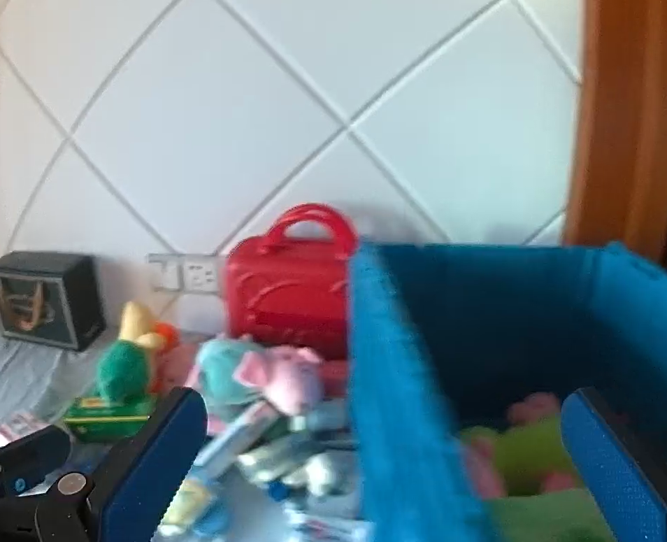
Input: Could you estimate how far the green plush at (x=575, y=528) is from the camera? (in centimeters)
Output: 24.5 centimeters.
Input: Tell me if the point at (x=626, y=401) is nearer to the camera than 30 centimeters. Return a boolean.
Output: False
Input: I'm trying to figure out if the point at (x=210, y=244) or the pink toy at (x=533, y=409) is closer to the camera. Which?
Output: The pink toy at (x=533, y=409).
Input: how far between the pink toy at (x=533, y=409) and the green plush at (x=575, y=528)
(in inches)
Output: 12.8 inches.
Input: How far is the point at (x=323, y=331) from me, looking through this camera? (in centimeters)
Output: 70.0 centimeters.
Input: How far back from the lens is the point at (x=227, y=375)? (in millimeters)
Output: 555 millimeters.
